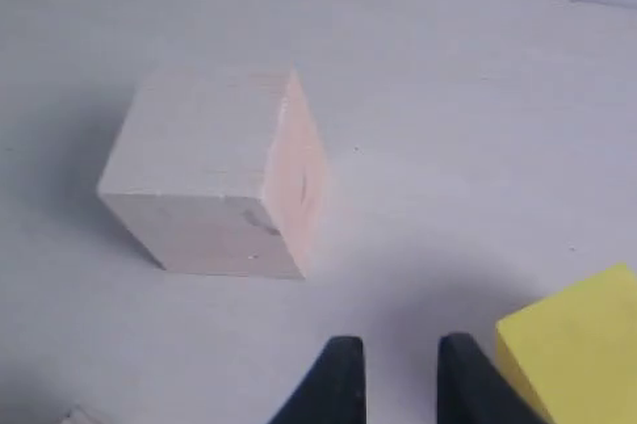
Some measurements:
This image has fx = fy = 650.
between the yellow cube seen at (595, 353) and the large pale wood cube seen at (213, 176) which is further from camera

The large pale wood cube.

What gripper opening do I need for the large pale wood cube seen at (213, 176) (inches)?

4.6 in.

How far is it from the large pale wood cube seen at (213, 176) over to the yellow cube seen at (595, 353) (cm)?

17.9 cm.

